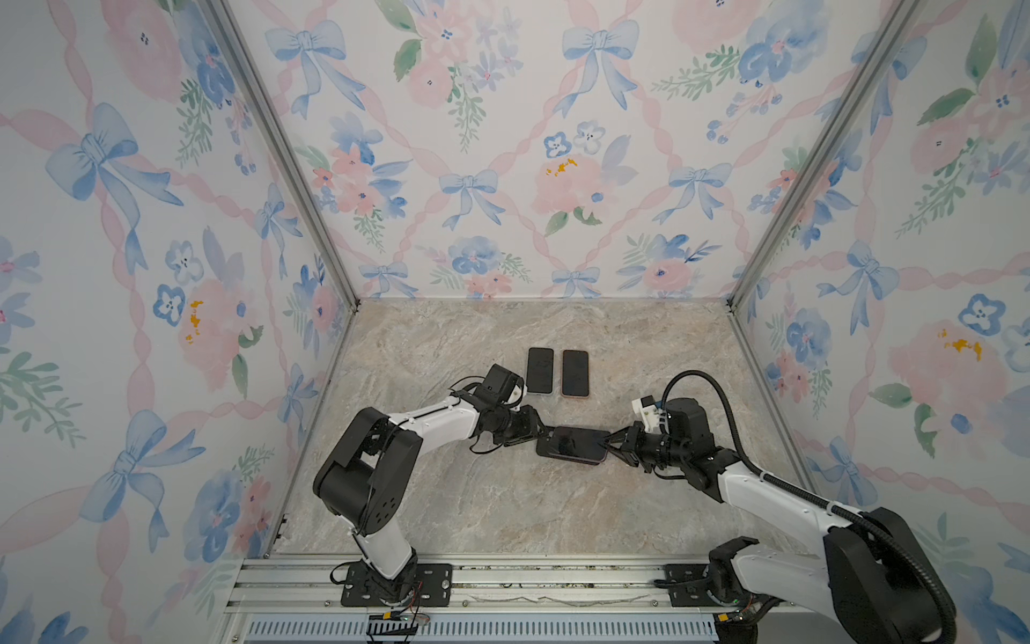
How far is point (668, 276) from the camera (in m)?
1.208
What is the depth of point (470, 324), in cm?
117.8
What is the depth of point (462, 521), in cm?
83.6
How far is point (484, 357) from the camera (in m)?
1.101
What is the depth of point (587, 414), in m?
0.997
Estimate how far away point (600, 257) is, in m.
1.151
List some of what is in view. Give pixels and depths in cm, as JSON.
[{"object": "black phone", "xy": [539, 368], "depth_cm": 107.1}]
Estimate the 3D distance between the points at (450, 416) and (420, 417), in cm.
5.8
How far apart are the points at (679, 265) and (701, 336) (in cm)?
21.4
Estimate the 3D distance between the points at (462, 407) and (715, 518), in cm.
59.5
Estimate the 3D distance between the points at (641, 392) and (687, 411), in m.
0.356
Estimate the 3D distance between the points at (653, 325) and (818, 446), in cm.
48.7
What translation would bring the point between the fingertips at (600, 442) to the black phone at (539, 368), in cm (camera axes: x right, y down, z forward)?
-11.7, -14.1, 22.3
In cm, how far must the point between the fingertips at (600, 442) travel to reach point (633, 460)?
9.4
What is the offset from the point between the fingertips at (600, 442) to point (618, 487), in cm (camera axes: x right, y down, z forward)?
4.7, 10.7, 3.4
